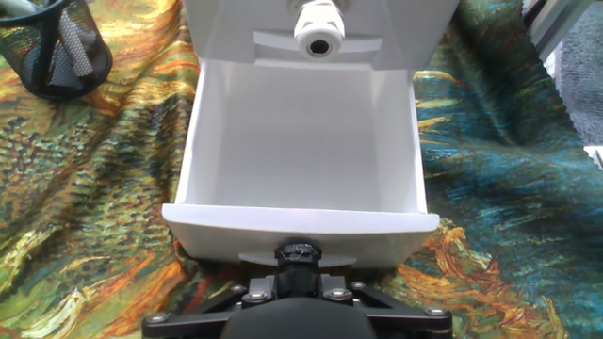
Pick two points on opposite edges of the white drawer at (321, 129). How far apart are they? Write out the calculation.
Actual span: about 15.2 cm
Opposite edges: (191, 117), (418, 138)
Span in the image = sqrt((418 - 191)^2 + (138 - 117)^2) = 228 px
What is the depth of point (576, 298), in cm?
32.7
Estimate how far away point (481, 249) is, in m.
0.343
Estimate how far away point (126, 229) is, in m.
0.321
